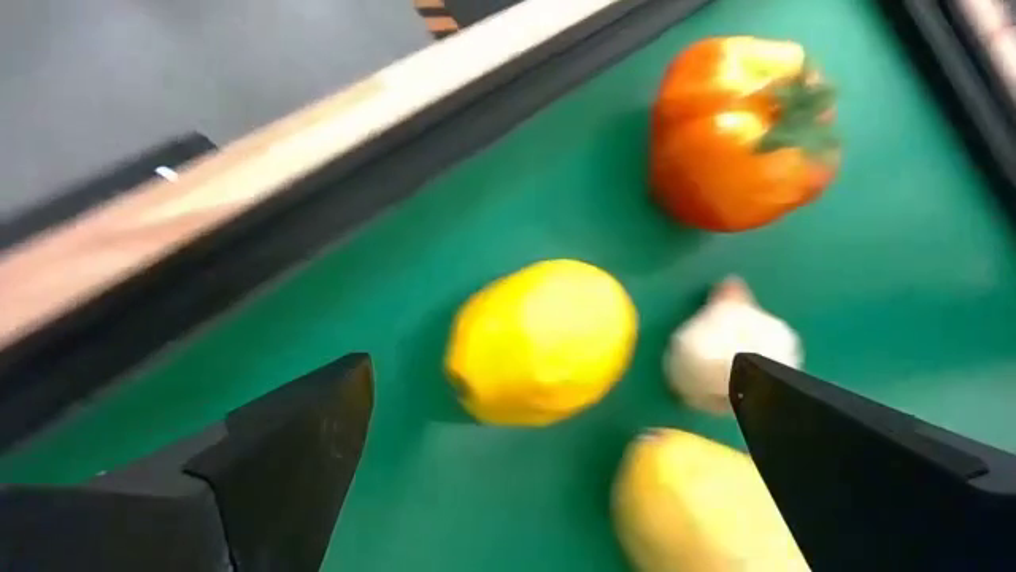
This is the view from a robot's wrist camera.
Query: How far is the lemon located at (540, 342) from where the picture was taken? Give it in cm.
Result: around 14 cm
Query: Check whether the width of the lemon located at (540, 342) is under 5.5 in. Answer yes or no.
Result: yes
